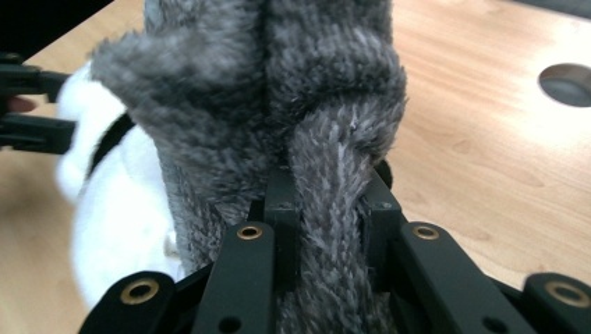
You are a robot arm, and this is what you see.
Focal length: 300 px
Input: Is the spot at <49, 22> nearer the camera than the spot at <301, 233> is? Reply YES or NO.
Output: NO
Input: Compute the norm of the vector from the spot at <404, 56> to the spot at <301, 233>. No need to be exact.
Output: ~0.28 metres
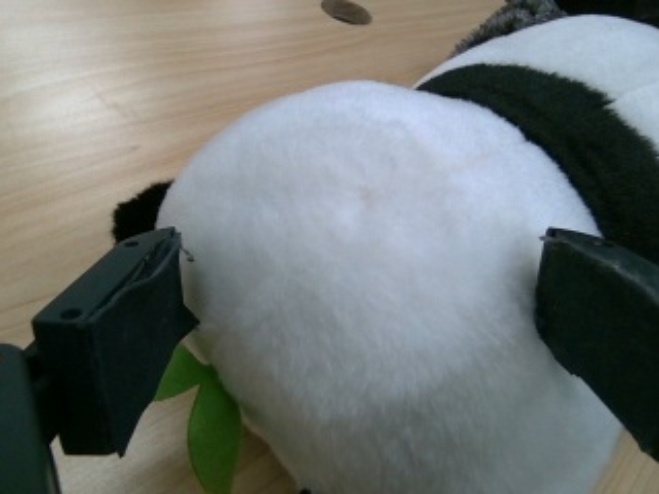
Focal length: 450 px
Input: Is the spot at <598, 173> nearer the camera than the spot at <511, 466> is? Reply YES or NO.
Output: NO
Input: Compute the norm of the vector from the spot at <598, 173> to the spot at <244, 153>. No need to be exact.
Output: ~0.09 metres
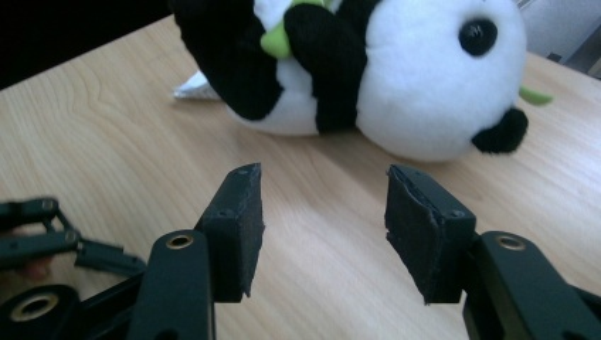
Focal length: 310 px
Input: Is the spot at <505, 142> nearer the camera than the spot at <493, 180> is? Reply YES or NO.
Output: YES
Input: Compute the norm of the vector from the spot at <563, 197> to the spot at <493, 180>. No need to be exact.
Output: ~0.05 metres
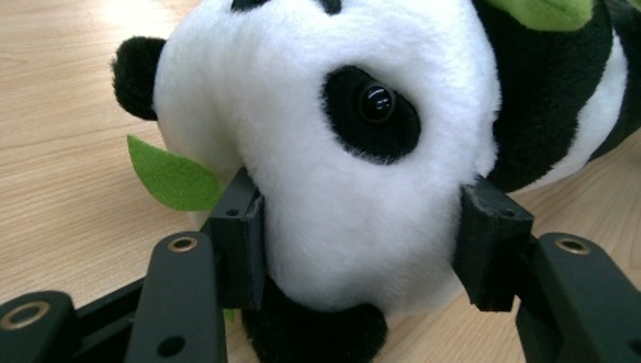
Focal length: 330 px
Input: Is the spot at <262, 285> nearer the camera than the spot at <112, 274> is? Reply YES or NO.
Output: YES
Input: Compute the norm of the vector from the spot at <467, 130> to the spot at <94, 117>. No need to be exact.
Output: ~0.18 metres
